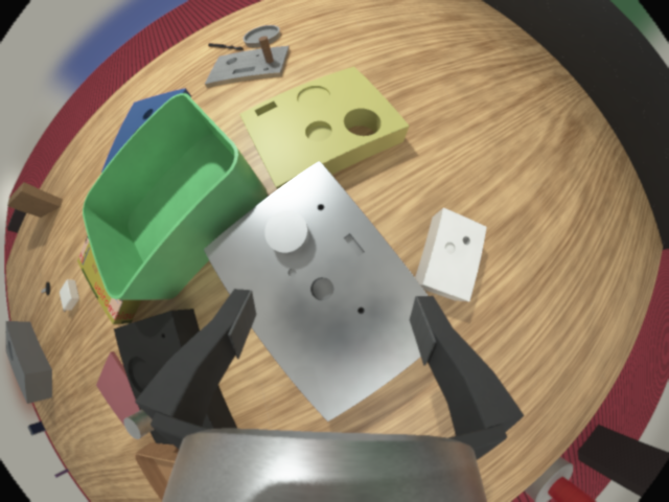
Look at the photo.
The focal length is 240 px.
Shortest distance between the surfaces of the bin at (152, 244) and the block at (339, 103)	1.1 cm
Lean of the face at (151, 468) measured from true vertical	1°
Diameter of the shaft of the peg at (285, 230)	3.1 cm
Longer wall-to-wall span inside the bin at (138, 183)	17.2 cm
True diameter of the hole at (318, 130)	2.7 cm
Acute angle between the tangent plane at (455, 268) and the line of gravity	90°
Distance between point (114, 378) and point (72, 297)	14.8 cm
